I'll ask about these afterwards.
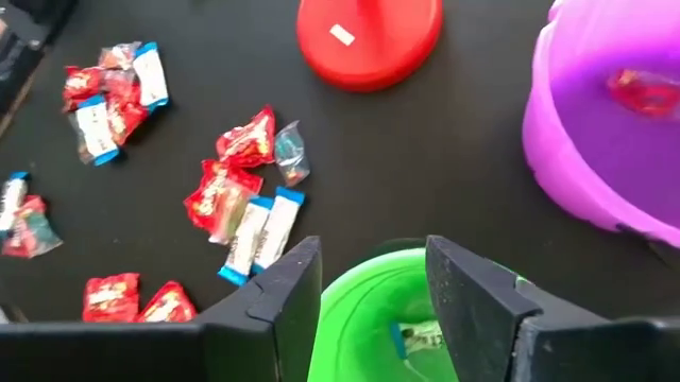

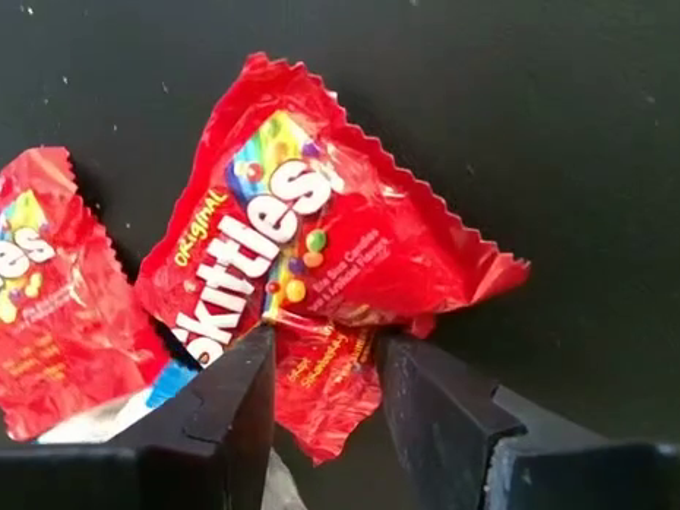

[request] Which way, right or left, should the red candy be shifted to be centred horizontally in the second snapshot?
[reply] right
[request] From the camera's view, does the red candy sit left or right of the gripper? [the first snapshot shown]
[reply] left
